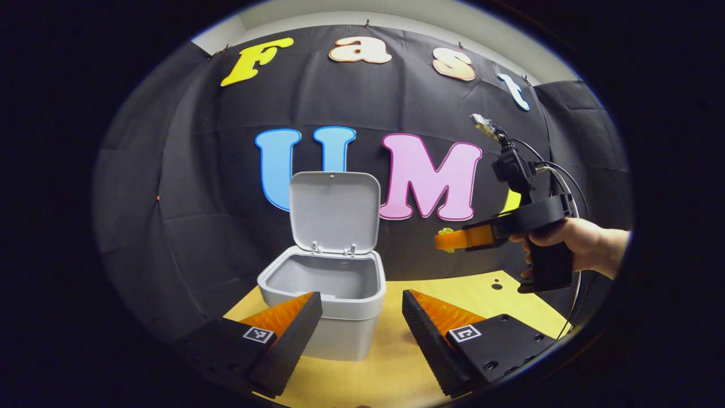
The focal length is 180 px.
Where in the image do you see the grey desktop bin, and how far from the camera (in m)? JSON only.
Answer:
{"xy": [339, 318], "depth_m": 0.229}

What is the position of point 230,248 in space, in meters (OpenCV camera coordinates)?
(-0.577, 0.192, 0.624)

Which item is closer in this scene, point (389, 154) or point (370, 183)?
point (370, 183)

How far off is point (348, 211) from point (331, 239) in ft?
0.28

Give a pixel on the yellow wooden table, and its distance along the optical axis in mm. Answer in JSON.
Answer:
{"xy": [498, 301], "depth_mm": 484}

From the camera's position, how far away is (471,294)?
0.57m

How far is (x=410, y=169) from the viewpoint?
21.31 inches

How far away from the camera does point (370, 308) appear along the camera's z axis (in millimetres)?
233

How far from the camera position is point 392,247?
0.65m

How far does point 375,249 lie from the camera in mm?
651

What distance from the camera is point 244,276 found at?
66.8cm

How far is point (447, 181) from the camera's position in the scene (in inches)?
21.65

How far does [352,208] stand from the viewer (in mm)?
383

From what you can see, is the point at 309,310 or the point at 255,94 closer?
the point at 309,310

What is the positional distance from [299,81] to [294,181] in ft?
1.44

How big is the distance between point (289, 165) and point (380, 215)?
1.146 feet

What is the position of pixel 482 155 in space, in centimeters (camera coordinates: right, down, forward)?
(43.3, -22.2, 52.1)

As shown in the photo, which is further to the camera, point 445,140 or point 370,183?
point 445,140

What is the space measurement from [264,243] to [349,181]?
0.49m
